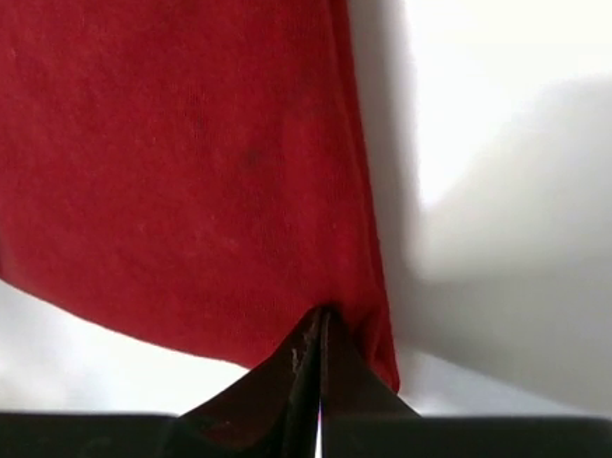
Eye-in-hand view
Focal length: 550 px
Input: I need to know which of the spot at pixel (77,200) and the spot at pixel (369,422) is farther from the camera.
Output: spot at pixel (77,200)
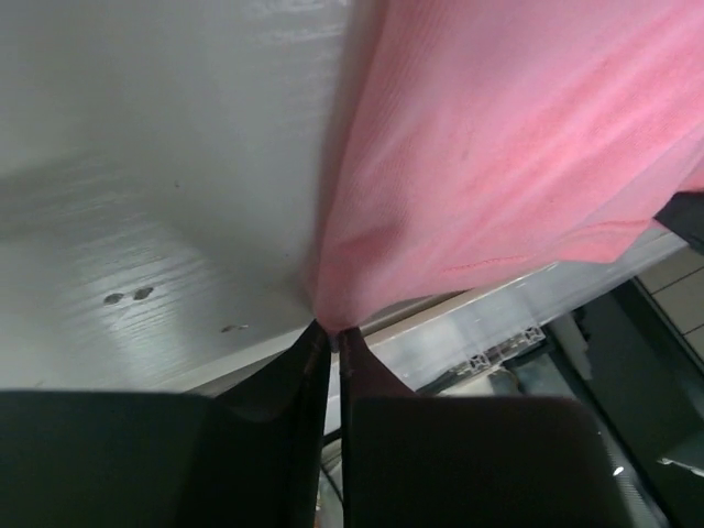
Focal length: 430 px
Input: I need to know which of the spot at pixel (144,283) and the spot at pixel (641,378) is farther from the camera.
Output: spot at pixel (641,378)
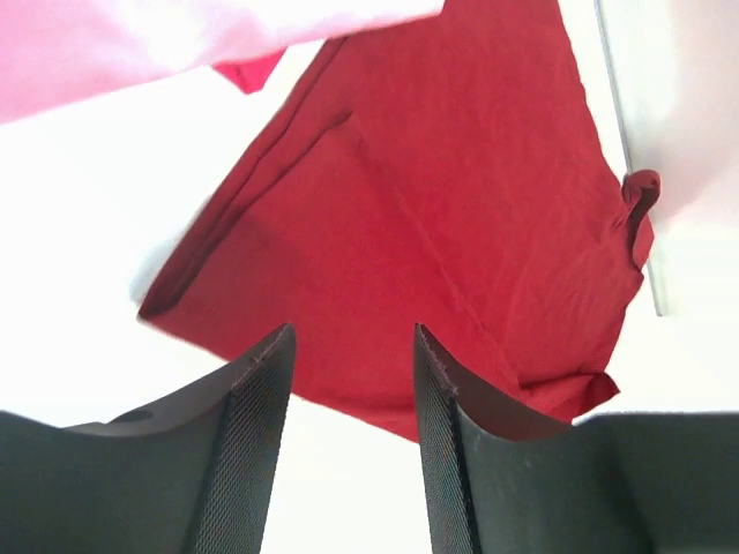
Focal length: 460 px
Input: I need to know which of the spot at pixel (626,191) and the spot at pixel (546,522) is farther from the camera.
Output: spot at pixel (626,191)
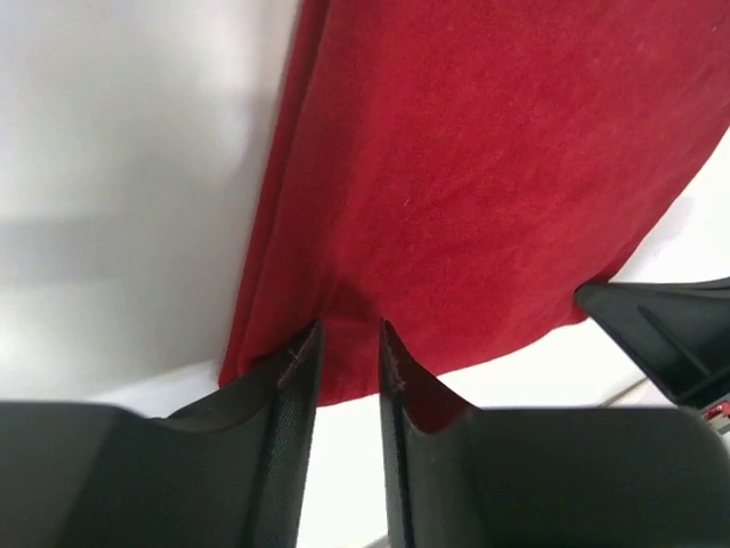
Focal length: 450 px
Input: I need to know which of the spot at pixel (619,361) and the spot at pixel (489,119) is farther from the camera.
Output: spot at pixel (619,361)
